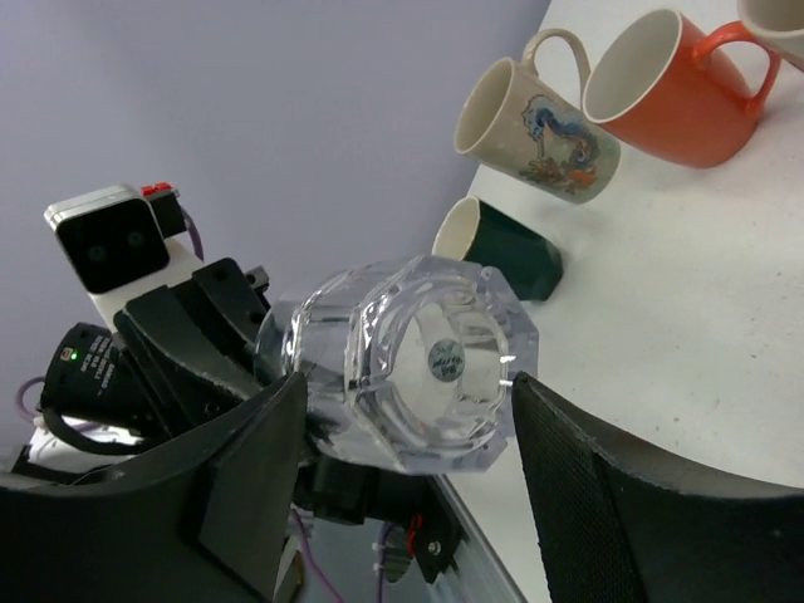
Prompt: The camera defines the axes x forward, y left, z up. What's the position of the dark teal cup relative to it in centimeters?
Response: (43.5, -5.6, 6.7)

